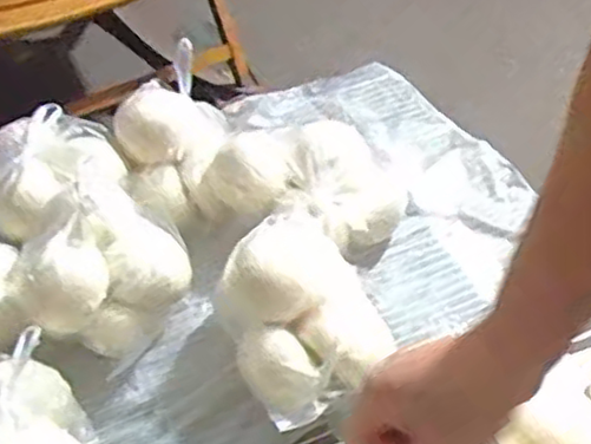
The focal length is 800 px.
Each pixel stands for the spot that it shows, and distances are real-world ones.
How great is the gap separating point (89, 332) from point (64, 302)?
0.130 ft

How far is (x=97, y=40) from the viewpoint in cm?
184.8

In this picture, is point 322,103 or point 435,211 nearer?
point 435,211

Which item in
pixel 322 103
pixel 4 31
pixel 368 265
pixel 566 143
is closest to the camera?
pixel 566 143

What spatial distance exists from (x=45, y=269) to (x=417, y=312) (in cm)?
36.7

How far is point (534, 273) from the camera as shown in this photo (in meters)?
0.38

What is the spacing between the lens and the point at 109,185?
84.9 centimetres

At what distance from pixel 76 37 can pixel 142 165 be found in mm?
980

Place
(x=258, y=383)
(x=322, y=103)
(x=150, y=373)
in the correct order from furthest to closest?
(x=322, y=103), (x=150, y=373), (x=258, y=383)

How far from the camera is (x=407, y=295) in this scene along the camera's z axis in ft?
2.77

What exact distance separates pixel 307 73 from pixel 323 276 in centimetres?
220.6

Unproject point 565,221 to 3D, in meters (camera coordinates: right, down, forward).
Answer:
(0.126, 0.000, 0.372)

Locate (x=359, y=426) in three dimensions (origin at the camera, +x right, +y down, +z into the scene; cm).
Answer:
(3.4, 10.9, 42.4)

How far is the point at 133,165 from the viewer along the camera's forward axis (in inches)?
36.87

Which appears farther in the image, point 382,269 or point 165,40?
point 165,40

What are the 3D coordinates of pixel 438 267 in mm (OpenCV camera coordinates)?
(156, 50, 870)

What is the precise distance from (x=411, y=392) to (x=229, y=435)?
365 mm

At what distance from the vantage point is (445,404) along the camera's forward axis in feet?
1.31

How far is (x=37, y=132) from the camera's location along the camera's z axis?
2.976 ft

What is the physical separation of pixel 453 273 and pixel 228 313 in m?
0.26

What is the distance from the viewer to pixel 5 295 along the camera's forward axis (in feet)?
2.67

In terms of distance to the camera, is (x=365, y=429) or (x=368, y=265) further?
(x=368, y=265)

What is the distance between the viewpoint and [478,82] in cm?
239.5
